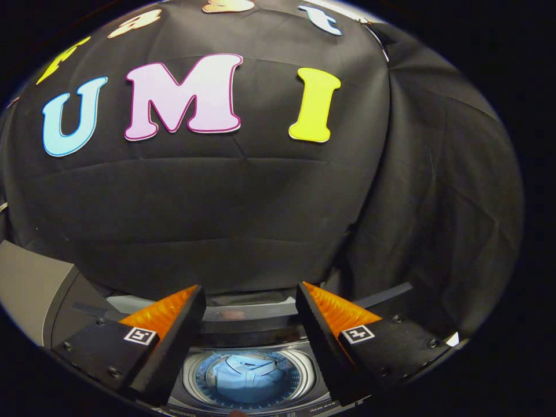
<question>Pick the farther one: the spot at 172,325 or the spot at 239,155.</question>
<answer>the spot at 239,155</answer>
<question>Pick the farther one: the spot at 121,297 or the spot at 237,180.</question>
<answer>the spot at 121,297</answer>
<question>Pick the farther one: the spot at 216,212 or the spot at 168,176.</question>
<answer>the spot at 216,212</answer>
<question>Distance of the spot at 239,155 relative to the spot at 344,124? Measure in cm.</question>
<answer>37.9 cm</answer>
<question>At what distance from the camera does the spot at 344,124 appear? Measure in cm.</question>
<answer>56.2 cm</answer>
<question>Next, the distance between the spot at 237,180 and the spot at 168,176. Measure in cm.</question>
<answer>21.7 cm</answer>
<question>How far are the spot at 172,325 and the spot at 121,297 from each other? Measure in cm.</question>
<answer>116.3 cm</answer>
